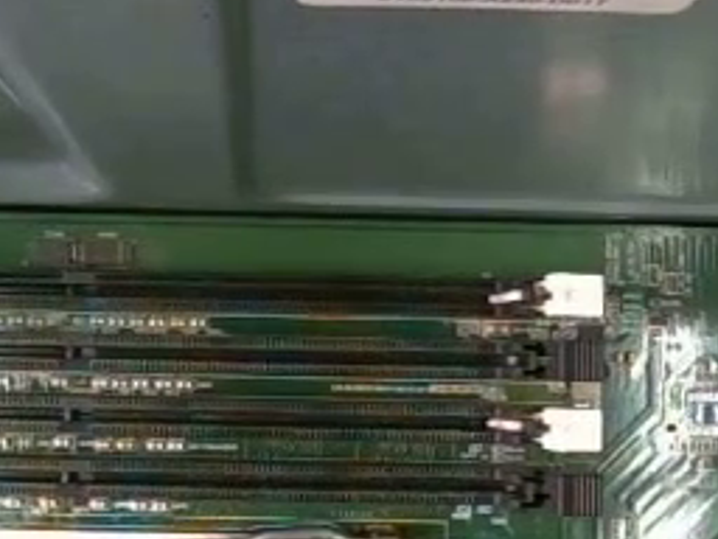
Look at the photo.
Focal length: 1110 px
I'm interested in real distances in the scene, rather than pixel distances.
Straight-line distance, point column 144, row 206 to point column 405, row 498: 65 mm.
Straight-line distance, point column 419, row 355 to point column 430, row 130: 63 mm.
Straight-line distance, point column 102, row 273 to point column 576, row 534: 91 mm.
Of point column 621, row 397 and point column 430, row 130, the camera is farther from point column 621, row 397.
